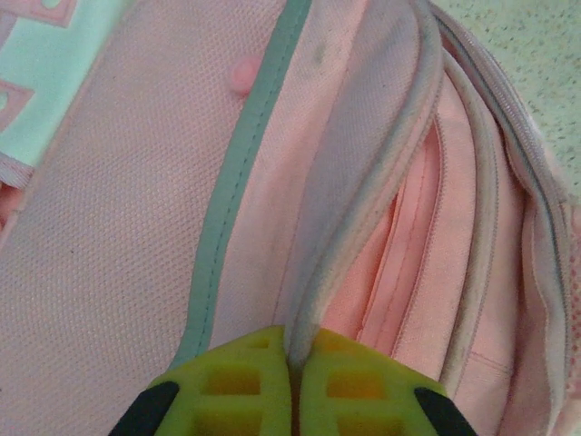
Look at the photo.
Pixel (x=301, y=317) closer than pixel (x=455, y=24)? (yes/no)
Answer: yes
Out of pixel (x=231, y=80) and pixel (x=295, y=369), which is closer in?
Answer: pixel (x=295, y=369)
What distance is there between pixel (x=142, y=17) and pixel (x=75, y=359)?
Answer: 0.140 meters
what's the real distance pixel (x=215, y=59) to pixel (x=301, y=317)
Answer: 0.111 meters
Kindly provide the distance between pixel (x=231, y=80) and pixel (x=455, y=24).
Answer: 0.116 meters
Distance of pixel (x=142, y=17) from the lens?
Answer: 0.152 meters
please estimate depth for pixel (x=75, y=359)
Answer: 0.123 meters
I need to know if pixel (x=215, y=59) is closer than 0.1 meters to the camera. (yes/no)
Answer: no
